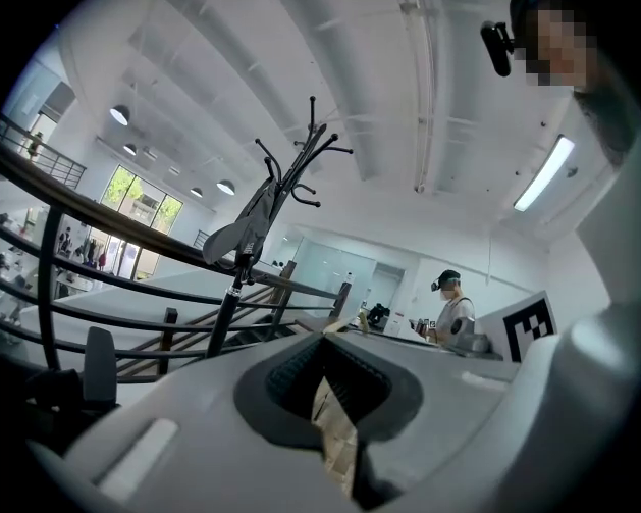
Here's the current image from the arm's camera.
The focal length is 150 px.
- Check which of pixel (x=427, y=174) and pixel (x=410, y=194) is farther from the camera.
- pixel (x=410, y=194)
- Assess if pixel (x=204, y=206) is at a larger distance from the camera than pixel (x=406, y=164). Reply YES or NO.
- YES
- From where this photo was taken, how far away is pixel (x=447, y=182)? (in meters)
- 2.11 m
- Estimate the distance that separates pixel (x=447, y=182) and pixel (x=406, y=164). (in meters)
- 0.82 m
- Which sits further from the lens, pixel (x=464, y=233) or pixel (x=426, y=286)?
- pixel (x=426, y=286)
